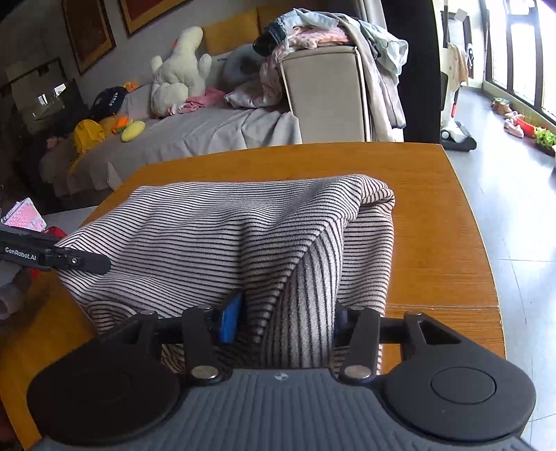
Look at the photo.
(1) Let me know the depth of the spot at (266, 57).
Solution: 757 mm
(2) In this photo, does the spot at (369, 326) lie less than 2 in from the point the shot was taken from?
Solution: no
